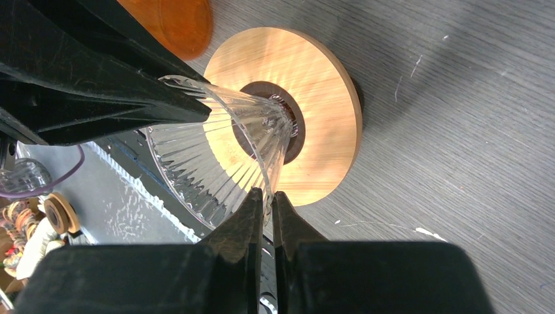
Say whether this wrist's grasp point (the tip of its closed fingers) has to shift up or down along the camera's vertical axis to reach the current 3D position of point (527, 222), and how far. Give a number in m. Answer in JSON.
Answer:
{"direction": "down", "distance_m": 0.028}

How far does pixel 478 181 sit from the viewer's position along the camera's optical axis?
216 millimetres

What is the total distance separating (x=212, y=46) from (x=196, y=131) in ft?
0.525

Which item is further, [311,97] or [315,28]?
[315,28]

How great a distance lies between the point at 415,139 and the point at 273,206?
0.168 m

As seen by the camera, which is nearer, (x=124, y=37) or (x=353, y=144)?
(x=124, y=37)

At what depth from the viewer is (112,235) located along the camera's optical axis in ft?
2.219

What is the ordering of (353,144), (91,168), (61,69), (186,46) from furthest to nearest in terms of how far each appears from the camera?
(91,168) > (186,46) > (353,144) > (61,69)

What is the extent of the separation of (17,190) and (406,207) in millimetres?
885

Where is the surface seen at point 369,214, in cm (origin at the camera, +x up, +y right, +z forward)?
(-5.3, 9.5, 28.0)

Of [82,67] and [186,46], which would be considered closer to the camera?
[82,67]

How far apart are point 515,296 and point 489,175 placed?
11.2cm

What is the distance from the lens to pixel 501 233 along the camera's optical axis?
0.222 m

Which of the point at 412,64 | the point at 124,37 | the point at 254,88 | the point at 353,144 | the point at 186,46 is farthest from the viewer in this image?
the point at 186,46

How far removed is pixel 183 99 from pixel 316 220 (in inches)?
8.97

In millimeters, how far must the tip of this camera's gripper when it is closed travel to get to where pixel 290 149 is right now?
43

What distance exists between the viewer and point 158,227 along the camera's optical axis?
532mm

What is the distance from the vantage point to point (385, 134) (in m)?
0.241

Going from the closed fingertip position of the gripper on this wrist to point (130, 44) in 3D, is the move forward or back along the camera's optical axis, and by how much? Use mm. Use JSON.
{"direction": "back", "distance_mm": 32}

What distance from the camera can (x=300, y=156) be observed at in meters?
0.179

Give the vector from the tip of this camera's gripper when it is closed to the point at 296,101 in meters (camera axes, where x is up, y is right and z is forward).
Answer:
(0.052, 0.016, 0.016)

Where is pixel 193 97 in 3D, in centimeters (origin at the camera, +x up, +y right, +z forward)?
(3.3, -4.3, 15.0)

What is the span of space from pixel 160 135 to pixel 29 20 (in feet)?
0.331

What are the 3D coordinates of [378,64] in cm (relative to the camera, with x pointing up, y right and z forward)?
(7.6, 8.3, 22.3)

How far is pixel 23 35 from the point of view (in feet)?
0.239

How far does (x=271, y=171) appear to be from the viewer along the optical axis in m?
0.134

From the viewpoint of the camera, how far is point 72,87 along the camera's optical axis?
0.088m
